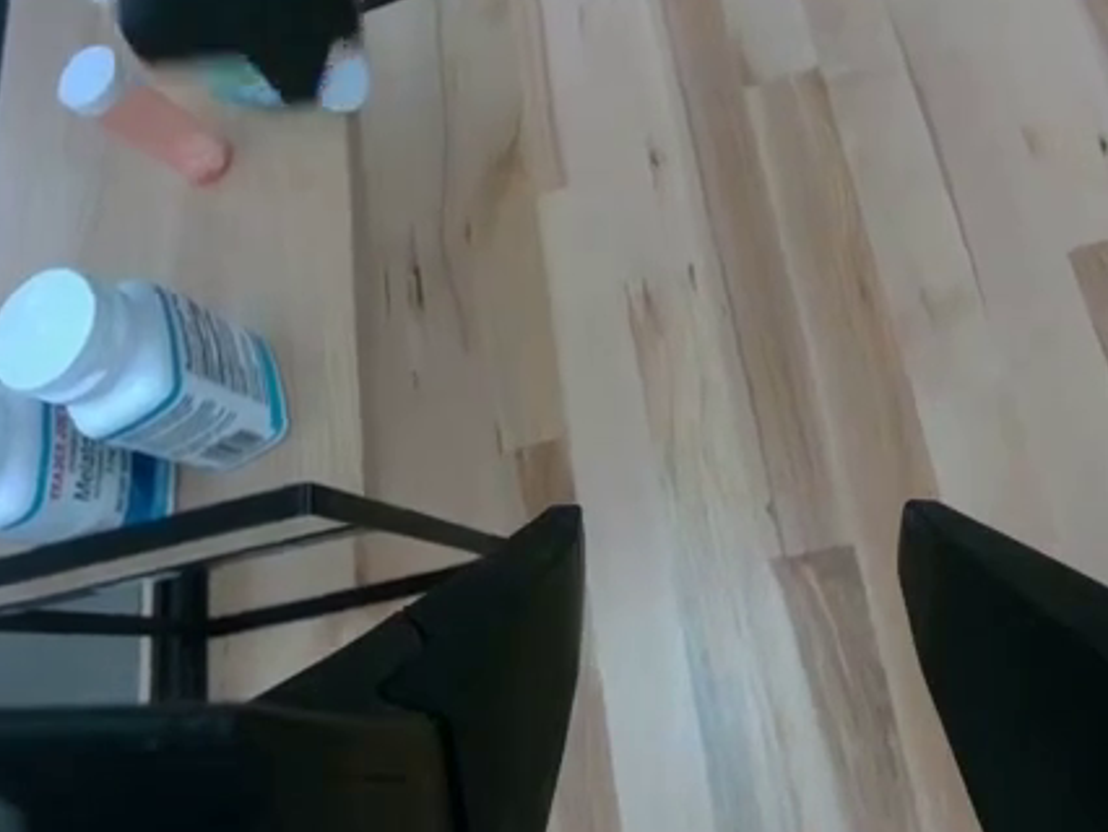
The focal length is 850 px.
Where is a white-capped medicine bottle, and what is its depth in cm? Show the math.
Position in the image: (115, 349)
Endpoints: (117, 443), (168, 292)
Size in pixels = √((168 - 117)² + (443 - 292)²) = 159 px
Actual size ≈ 5.1 cm
Depth = focal length × actual size / size in pixels = 850 × 5.1 / 159 = 27.3 cm
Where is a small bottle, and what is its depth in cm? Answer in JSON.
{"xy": [149, 123], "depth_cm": 33.2}
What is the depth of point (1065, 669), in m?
0.07
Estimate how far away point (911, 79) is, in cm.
45.4
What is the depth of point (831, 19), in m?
0.48
